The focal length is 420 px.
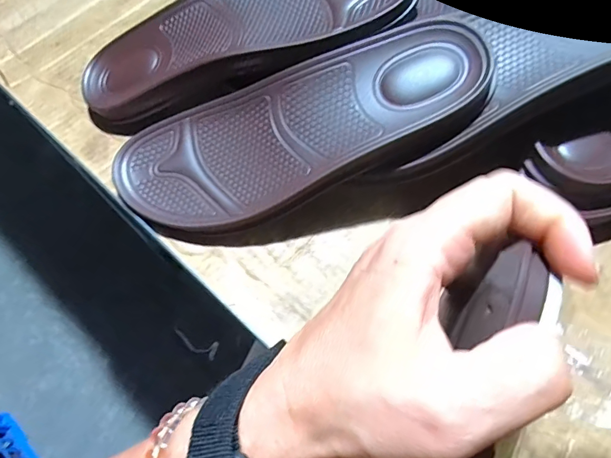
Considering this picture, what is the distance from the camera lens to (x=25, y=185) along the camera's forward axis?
1.229m

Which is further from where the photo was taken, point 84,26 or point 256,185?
point 84,26

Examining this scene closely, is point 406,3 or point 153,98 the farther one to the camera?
point 153,98

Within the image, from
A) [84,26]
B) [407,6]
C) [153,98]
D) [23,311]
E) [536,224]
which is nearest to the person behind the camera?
[536,224]

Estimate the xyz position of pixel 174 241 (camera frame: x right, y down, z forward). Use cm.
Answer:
(-9.8, 1.0, 31.6)

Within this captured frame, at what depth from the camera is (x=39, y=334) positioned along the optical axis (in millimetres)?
1117

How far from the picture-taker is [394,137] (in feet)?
0.906

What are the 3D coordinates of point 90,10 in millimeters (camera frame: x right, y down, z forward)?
(-217, -221, 426)

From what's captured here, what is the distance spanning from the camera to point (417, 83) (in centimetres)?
28.6

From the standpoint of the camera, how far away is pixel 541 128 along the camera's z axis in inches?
11.16

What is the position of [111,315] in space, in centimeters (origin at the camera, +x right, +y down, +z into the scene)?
(-50.5, 22.4, 109.9)

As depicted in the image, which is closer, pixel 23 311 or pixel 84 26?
pixel 84 26

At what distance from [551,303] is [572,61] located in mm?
204

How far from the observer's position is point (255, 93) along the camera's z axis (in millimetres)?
315

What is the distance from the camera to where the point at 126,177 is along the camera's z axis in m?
0.326

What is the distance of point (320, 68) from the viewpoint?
30.1 cm

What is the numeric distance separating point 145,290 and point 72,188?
0.387 metres

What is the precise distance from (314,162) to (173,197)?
0.370ft

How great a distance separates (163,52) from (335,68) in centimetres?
15.0

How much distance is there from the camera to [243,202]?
30.5 cm

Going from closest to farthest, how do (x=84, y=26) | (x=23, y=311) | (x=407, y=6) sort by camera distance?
1. (x=407, y=6)
2. (x=84, y=26)
3. (x=23, y=311)

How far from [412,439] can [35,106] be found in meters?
0.408

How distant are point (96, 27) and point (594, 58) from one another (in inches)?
16.90
